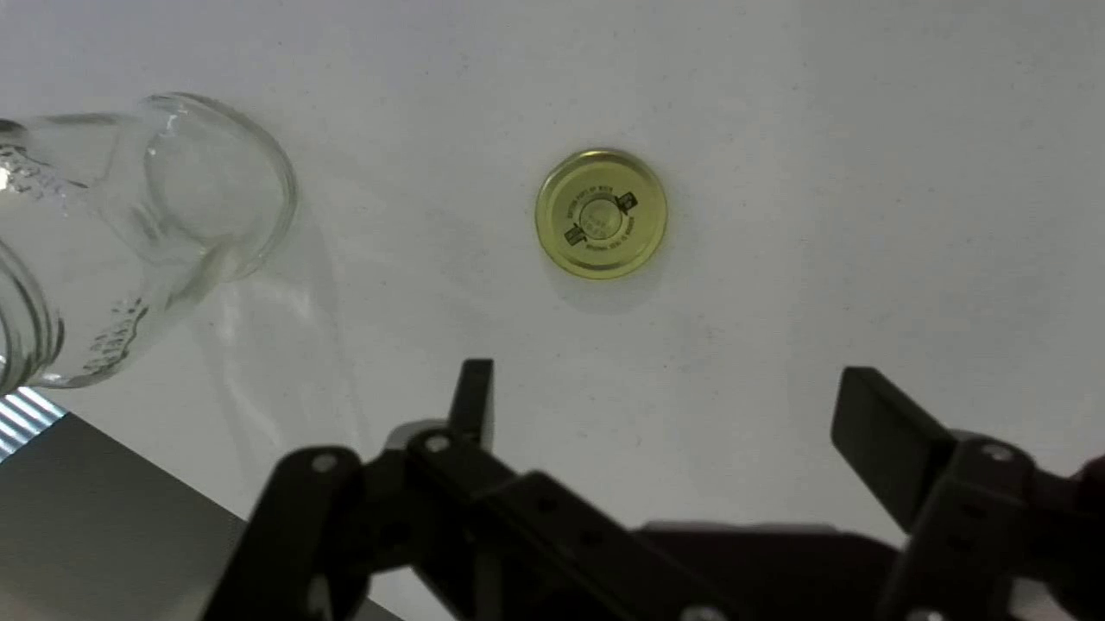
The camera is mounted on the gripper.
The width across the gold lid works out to 6 centimetres.
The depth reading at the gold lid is 31 centimetres.
